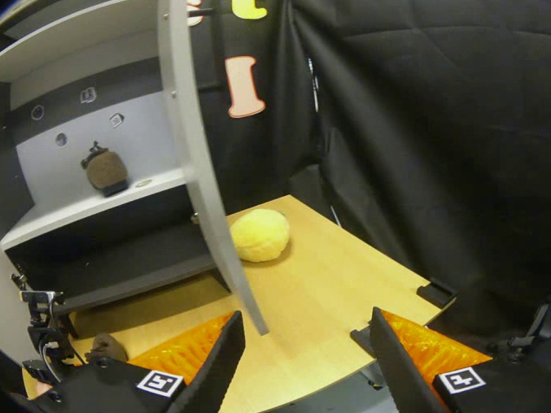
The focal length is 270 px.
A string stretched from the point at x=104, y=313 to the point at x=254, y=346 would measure 452 mm.
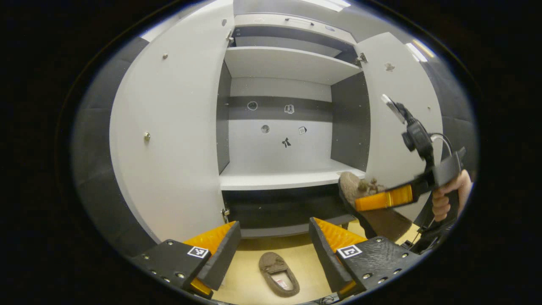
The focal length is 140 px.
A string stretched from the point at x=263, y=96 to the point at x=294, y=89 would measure 149 mm.
